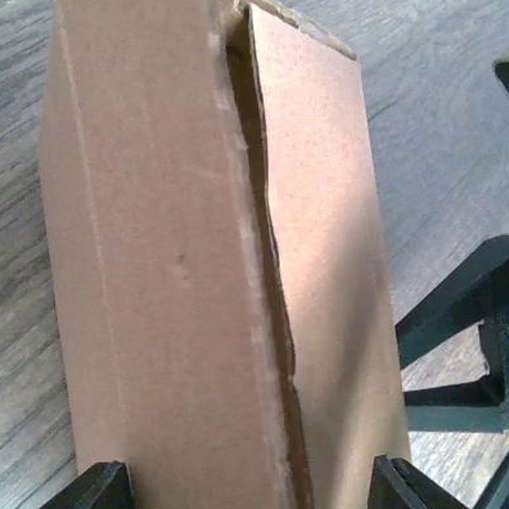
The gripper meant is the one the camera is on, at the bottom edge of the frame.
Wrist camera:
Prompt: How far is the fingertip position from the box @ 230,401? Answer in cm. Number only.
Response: 2.7

